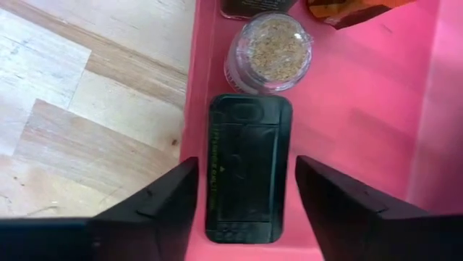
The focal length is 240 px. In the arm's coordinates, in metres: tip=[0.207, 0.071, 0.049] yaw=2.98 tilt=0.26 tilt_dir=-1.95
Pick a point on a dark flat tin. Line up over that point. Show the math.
Dark flat tin: at (249, 167)
Spot straight below the gripper: (253, 169)
Error right in the picture: about -0.005 m
Error up in the picture: about 0.008 m
Picture right, in the arm's axes = (cos(yaw), sin(yaw)) = (cos(2.98), sin(2.98)) = (-0.987, 0.161)
Picture up, in the arm's axes = (-sin(yaw), cos(yaw)) = (-0.161, -0.987)
Move = error right * picture right + error up * picture up = -0.005 * (-0.987, 0.161) + 0.008 * (-0.161, -0.987) = (0.004, -0.009) m
Target = tip + move = (0.207, 0.071) + (0.004, -0.009) = (0.211, 0.062) m
Distance to move = sqrt(0.004^2 + (-0.009)^2) = 0.010 m
Already lined up (within 0.02 m)? 0.010 < 0.02, so yes
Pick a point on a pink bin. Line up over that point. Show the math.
Pink bin: at (376, 124)
Spot straight below the gripper: (253, 169)
Error right in the picture: about 0.105 m
Error up in the picture: about 0.016 m
Picture right, in the arm's axes = (cos(yaw), sin(yaw)) = (cos(2.98), sin(2.98)) = (-0.987, 0.161)
Picture up, in the arm's axes = (-sin(yaw), cos(yaw)) = (-0.161, -0.987)
Move = error right * picture right + error up * picture up = 0.105 * (-0.987, 0.161) + 0.016 * (-0.161, -0.987) = (-0.106, 0.001) m
Target = tip + move = (0.207, 0.071) + (-0.106, 0.001) = (0.101, 0.072) m
Distance to move = sqrt((-0.106)^2 + 0.001^2) = 0.106 m
Already lined up (within 0.02 m)? 0.106 >= 0.02, so no
